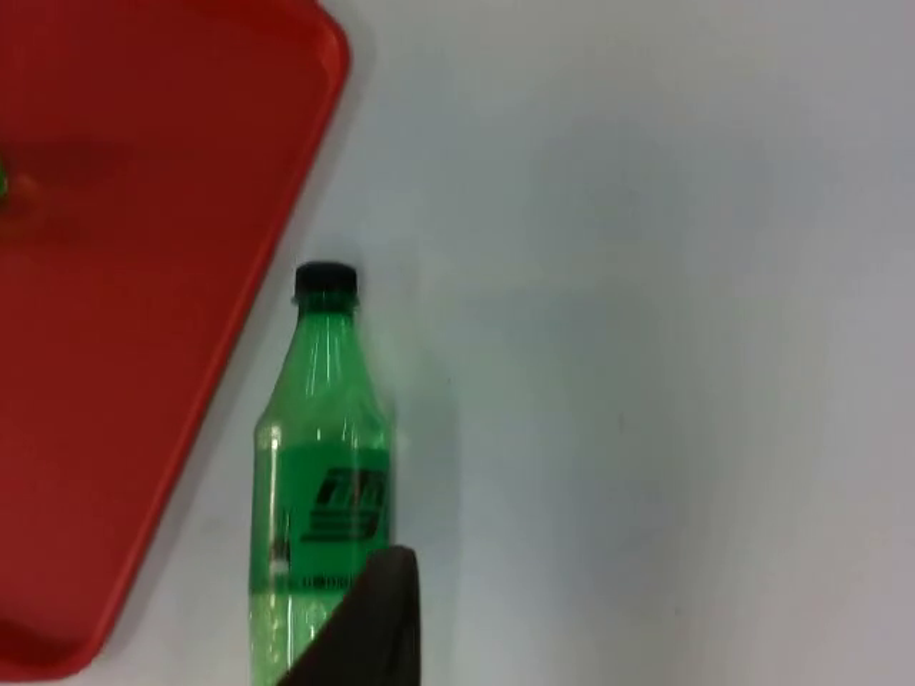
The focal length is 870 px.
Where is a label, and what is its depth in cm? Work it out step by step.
Position in the image: (319, 515)
Edge pixels: (317, 594), (321, 445)
Apparent size = sqrt((321 - 317)^2 + (594 - 445)^2) = 149 px
True size: about 6.1 cm
Depth = focal length * true size / apparent size = 870 * 6.1 / 149 = 35.6 cm
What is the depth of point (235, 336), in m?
0.439
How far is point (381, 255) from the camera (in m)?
0.445
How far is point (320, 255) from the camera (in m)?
0.447
